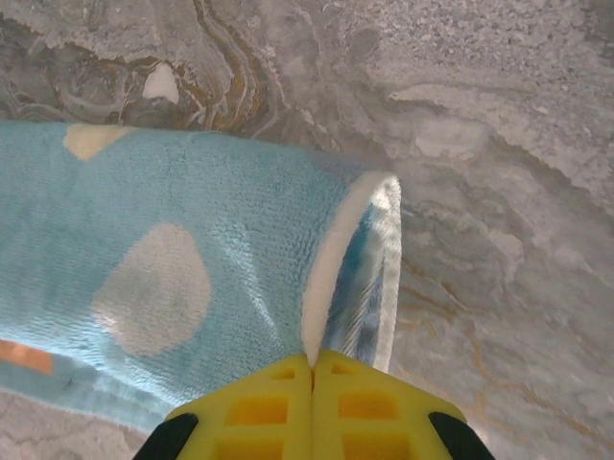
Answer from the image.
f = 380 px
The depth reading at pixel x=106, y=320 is 5 in.
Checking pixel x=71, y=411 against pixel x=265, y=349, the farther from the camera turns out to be pixel x=71, y=411.
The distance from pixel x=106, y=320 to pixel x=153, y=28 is 5 in.
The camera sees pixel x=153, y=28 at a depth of 7 in.
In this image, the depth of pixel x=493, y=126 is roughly 5 in.
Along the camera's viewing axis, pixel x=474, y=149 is 5 in out.
